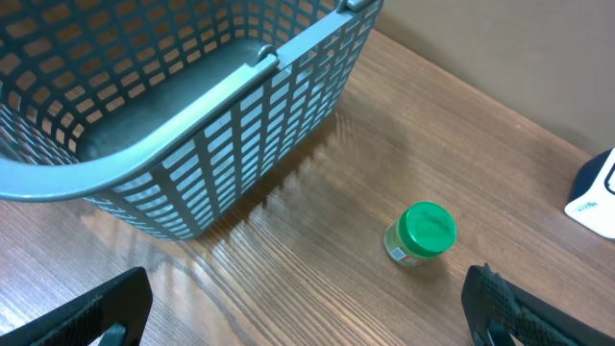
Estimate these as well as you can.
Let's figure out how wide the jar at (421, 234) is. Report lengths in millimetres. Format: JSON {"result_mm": 65}
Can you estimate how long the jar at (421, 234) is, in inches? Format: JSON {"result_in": 3.9}
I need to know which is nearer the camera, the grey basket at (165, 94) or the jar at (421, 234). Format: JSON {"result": "jar"}
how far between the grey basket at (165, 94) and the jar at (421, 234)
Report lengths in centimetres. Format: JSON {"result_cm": 44.3}
